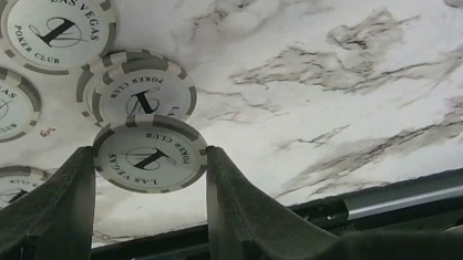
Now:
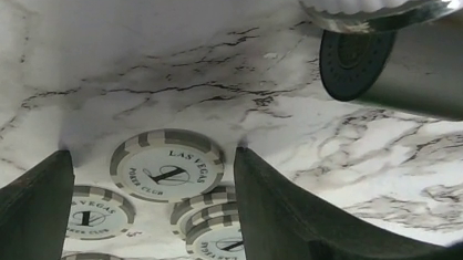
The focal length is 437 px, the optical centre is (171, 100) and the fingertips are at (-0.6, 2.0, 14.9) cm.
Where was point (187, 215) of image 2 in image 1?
[90, 84]
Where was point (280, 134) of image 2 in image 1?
out of view
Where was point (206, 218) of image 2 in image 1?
[109, 86]
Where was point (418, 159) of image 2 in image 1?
out of view
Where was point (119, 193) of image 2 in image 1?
[14, 70]
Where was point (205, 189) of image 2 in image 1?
[102, 50]
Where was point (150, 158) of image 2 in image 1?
[32, 8]
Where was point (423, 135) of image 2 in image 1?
out of view
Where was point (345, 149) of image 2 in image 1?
out of view
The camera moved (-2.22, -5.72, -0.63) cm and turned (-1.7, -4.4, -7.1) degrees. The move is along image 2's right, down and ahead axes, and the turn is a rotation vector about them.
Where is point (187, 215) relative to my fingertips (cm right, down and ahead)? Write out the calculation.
Same point in image 1: (90, 84)
Lens distortion: small
Without the rotation = (90, 84) rotated by (1.7, 4.4, 7.1) degrees = (127, 64)
Shift in y = 64 - 215 = -151 px
Pixels from centre = 64 - 100 = -36 px
Depth = (focal length · move down - pixels from centre · move ahead) / shift = (437 · (-5.72) - (-36) · (-0.63)) / (-151) = (-2499.64 - 22.68) / (-151) = -2522.32 / (-151) = 16.7 cm
Right of the camera = (x - centre x) · depth / focal length = (187 - 171) · 16.7 / 437 = 0.6 cm
Down from the camera = (y - centre y) · depth / focal length = (215 - 100) · 16.7 / 437 = 4.4 cm
From the fingertips = (right, down, depth) - fingertips = (0.6, 4.4, 16.7) - (-0.6, 2.0, 14.9) = (1.2, 2.4, 1.8) cm
Would the fingertips close on that exact spot? no
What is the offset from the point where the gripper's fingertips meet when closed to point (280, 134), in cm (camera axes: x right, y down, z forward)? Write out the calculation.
Same point in image 1: out of view, so can't triangulate
Estimated depth ≈ 14.3 cm
Right of the camera = (x - centre x) · depth / focal length = (280 - 171) · 14.3 / 437 = 3.6 cm
Down from the camera = (y - centre y) · depth / focal length = (134 - 100) · 14.3 / 437 = 1.1 cm
From the fingertips = (right, down, depth) - fingertips = (3.6, 1.1, 14.3) - (-0.6, 2.0, 14.9) = (4.2, -0.9, -0.6) cm
Would the fingertips close on that exact spot? maybe
